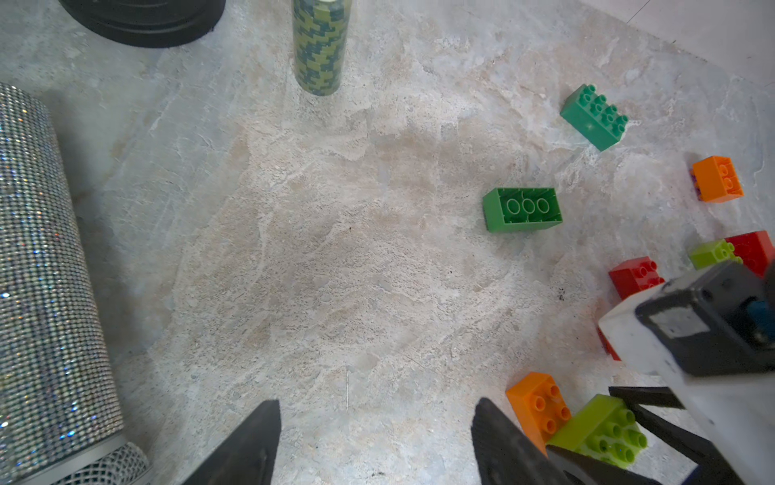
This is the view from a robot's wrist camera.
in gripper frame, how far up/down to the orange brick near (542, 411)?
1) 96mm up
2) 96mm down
2

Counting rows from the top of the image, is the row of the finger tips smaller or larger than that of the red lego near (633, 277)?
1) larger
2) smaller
1

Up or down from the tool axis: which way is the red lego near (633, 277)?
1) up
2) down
2

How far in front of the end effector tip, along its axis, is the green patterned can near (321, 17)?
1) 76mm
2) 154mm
2

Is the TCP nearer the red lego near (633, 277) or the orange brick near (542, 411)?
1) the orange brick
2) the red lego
1

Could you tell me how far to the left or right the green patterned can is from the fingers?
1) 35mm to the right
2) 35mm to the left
2

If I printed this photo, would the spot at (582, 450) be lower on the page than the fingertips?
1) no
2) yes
2

